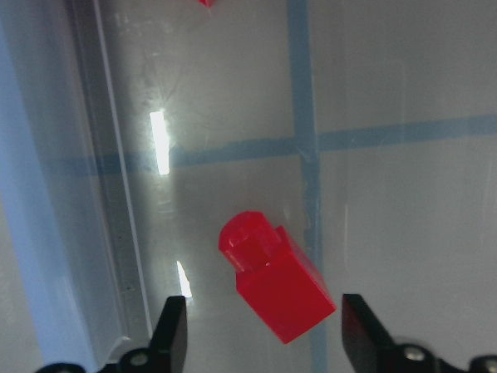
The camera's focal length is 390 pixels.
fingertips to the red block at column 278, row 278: 1.9 cm
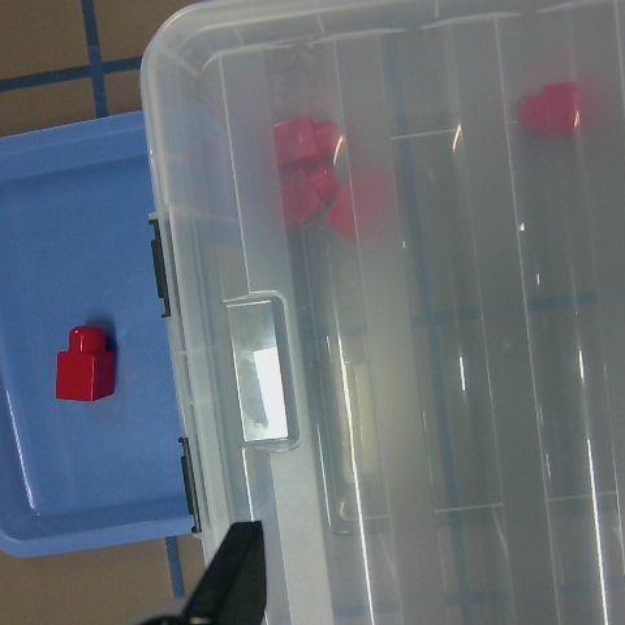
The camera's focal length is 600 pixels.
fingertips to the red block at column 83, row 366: 40.7 cm
